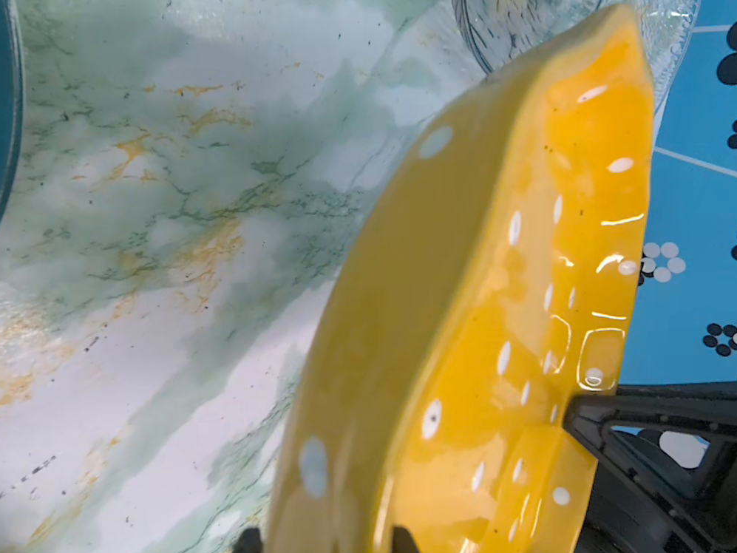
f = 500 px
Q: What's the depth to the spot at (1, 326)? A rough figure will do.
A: It's 6 in away.
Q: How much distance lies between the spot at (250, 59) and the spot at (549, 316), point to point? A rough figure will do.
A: Around 6 in, point to point.
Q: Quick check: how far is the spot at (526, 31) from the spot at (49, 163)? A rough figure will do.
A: roughly 11 in
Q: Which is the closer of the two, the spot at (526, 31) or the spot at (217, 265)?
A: The spot at (217, 265) is closer.
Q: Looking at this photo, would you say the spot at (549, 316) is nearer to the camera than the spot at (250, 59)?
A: No
